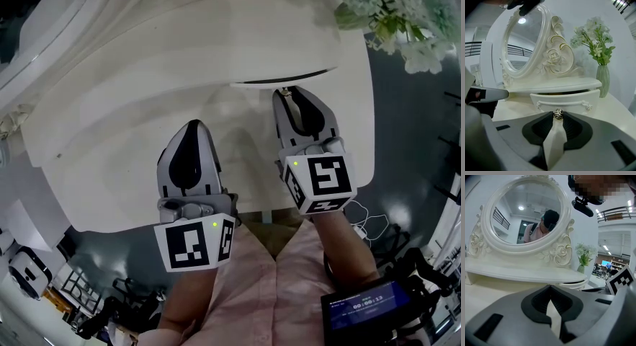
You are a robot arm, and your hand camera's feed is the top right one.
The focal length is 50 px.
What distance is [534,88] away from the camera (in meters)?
0.133

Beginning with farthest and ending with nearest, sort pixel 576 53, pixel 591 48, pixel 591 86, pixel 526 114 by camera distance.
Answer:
1. pixel 576 53
2. pixel 526 114
3. pixel 591 48
4. pixel 591 86

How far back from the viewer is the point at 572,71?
19.7 cm

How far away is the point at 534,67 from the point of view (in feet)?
0.861

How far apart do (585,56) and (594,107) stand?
24.6 centimetres

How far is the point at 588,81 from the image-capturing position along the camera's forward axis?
9.5 cm

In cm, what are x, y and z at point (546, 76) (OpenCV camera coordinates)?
(-2.2, -4.6, 25.5)

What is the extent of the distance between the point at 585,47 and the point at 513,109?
49.3 centimetres

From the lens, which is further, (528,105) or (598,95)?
(528,105)

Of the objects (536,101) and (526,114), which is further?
(526,114)

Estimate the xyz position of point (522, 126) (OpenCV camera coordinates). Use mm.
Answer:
(-35, 49, 49)

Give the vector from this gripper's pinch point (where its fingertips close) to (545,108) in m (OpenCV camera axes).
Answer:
(-0.022, 0.004, 0.015)

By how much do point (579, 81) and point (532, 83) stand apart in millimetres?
264

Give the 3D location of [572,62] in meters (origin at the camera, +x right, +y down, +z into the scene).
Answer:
(0.086, -0.094, 0.183)

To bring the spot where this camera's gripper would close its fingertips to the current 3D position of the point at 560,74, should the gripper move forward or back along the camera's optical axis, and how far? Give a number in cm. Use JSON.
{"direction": "forward", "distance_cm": 11.5}

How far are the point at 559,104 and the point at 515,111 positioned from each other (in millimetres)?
233

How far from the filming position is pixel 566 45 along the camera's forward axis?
0.169m

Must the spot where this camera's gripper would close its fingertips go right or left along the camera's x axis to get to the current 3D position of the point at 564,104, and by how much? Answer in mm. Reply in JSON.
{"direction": "right", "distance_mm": 20}

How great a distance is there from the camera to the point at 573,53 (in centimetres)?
16.9

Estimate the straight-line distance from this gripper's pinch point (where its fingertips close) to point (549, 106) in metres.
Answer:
0.016

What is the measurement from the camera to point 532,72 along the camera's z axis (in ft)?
0.931

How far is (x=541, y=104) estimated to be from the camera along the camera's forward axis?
0.123m

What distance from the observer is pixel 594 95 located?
82 mm

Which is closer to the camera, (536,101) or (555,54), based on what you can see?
(536,101)

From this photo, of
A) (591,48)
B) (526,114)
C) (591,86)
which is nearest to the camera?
(591,86)

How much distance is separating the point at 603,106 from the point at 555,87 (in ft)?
0.550

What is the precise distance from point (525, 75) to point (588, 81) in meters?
0.321
